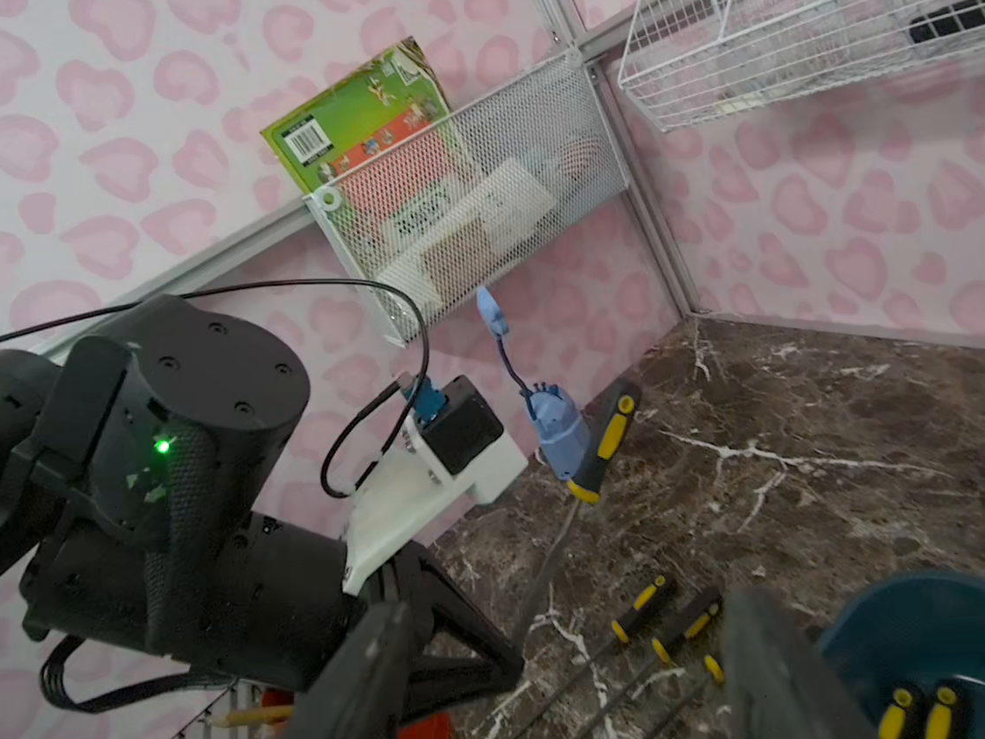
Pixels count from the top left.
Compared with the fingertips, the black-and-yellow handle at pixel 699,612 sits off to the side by 10.3 cm to the right.
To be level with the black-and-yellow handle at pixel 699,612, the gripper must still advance 23.0 cm.
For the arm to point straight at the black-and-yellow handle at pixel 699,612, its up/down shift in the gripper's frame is 29.5 cm down.
